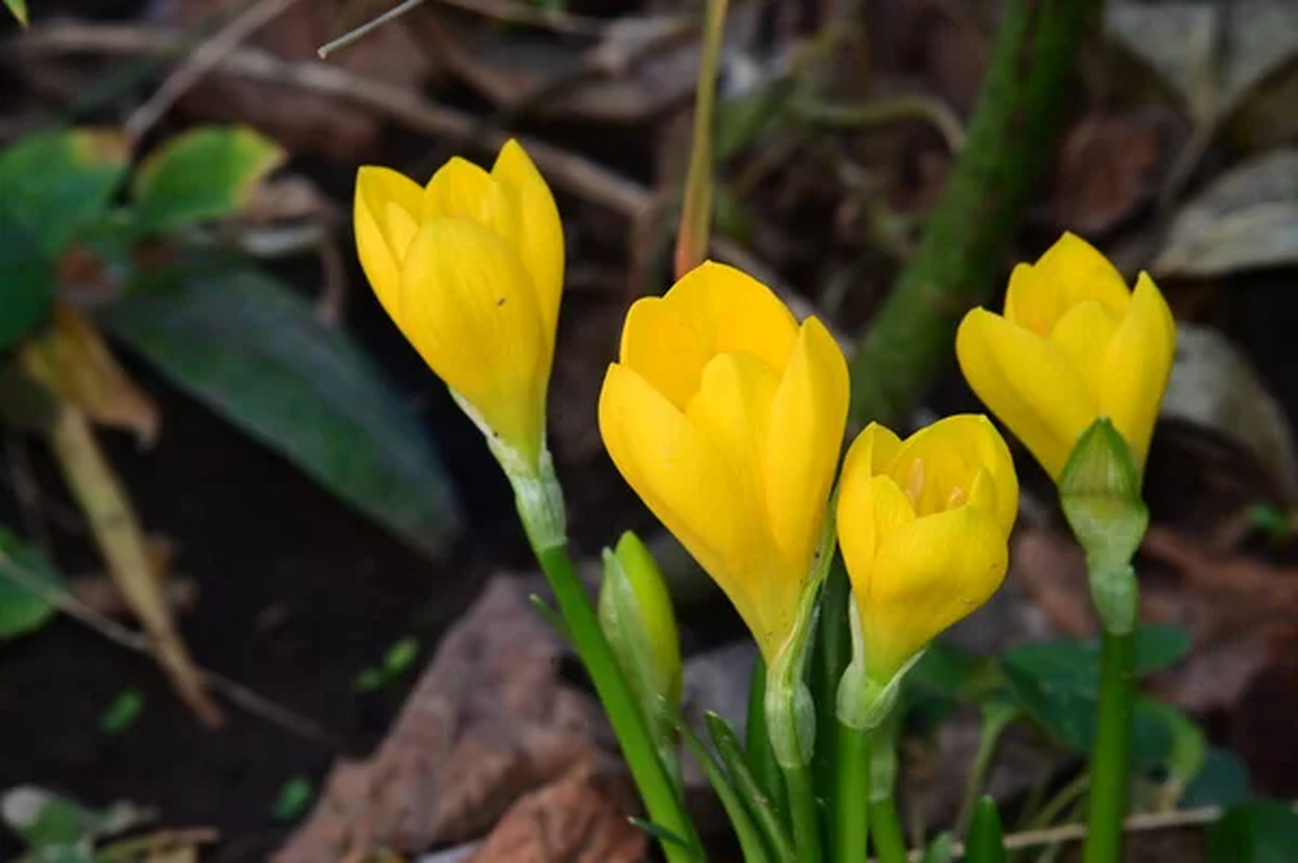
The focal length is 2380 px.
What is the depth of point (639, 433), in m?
0.280
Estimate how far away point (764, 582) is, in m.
0.295
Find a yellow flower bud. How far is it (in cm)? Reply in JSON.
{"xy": [730, 435], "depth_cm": 28.2}
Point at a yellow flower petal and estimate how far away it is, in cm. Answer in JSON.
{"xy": [691, 494], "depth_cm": 28.2}
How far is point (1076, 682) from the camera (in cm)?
40.7
